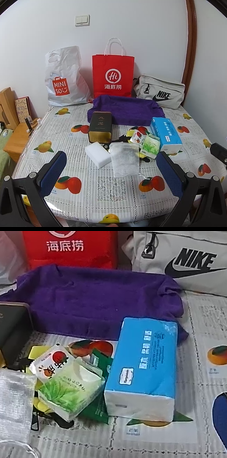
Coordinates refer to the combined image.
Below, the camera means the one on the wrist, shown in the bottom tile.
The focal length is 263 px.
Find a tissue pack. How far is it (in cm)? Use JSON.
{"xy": [144, 368], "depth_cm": 33.1}
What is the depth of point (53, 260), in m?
0.660
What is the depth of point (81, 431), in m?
0.319
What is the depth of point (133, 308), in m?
0.536
